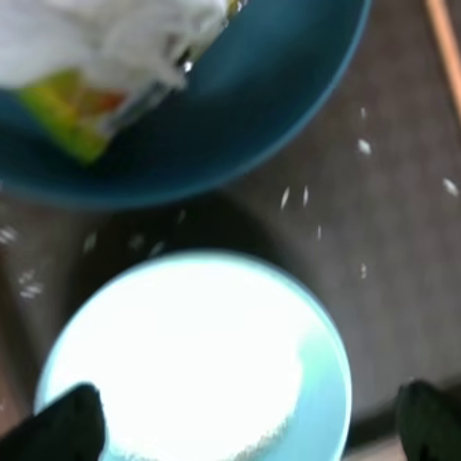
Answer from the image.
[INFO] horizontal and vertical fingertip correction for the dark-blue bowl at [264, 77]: 8 mm to the right / 53 mm up
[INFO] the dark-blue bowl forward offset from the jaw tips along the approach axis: 137 mm
